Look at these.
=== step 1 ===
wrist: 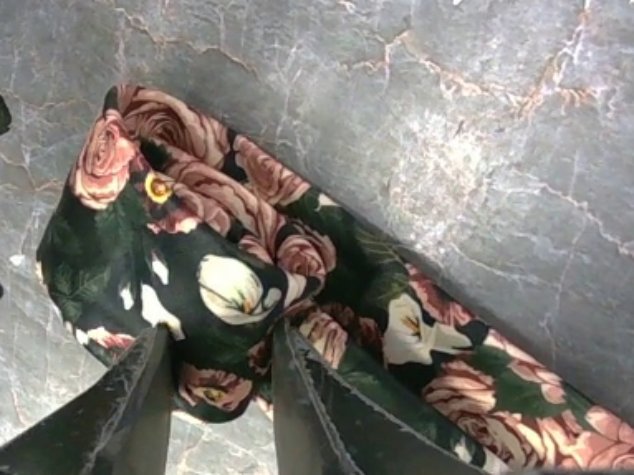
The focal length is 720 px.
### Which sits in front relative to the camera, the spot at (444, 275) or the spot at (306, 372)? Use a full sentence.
Between the spot at (306, 372) and the spot at (444, 275), the nearer to the camera turns out to be the spot at (306, 372).

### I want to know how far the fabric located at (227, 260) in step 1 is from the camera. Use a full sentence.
The z-distance from the camera to the fabric located at (227, 260) in step 1 is 0.133 m.

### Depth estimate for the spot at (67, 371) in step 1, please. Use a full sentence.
The estimated depth of the spot at (67, 371) in step 1 from the camera is 0.212 m.

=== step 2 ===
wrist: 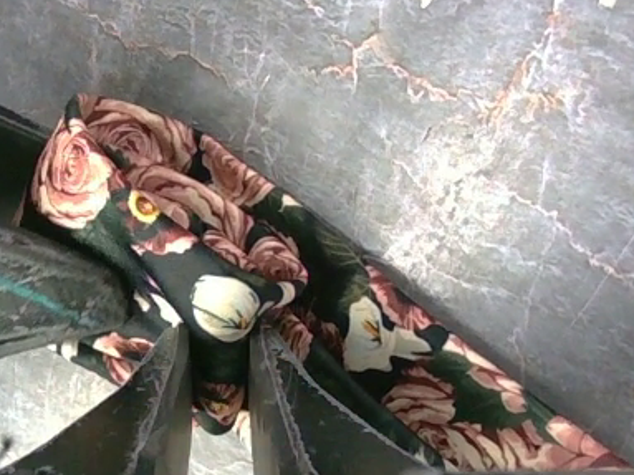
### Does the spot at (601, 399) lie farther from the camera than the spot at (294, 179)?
no

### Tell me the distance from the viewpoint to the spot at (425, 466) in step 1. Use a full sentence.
The estimated depth of the spot at (425, 466) in step 1 from the camera is 0.079 m.

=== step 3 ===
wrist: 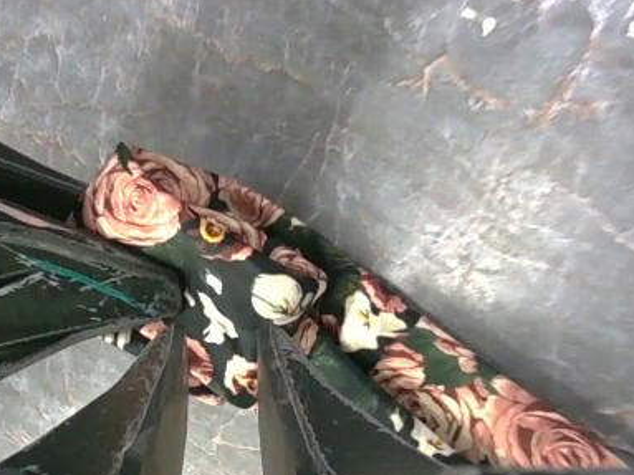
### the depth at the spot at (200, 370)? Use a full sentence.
The camera's distance to the spot at (200, 370) comes out to 0.183 m.

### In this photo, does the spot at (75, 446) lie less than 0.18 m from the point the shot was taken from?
yes

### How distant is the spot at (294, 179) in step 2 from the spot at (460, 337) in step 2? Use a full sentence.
The actual distance between the spot at (460, 337) in step 2 and the spot at (294, 179) in step 2 is close to 0.048 m.

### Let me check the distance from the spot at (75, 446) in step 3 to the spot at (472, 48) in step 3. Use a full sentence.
From the spot at (75, 446) in step 3 to the spot at (472, 48) in step 3 it is 0.136 m.

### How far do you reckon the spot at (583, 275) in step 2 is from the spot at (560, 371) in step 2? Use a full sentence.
Taking depth into account, the spot at (583, 275) in step 2 and the spot at (560, 371) in step 2 are 0.018 m apart.

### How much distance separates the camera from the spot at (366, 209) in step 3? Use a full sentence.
The distance between the lens and the spot at (366, 209) in step 3 is 0.191 m.

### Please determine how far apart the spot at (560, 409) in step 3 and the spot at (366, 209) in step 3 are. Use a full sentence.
The estimated distance from the spot at (366, 209) in step 3 to the spot at (560, 409) in step 3 is 0.067 m.

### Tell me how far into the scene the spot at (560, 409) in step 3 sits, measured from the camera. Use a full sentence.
The camera is separated from the spot at (560, 409) in step 3 by 0.165 m.

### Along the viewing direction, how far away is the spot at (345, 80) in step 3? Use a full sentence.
The z-distance from the camera to the spot at (345, 80) in step 3 is 0.195 m.

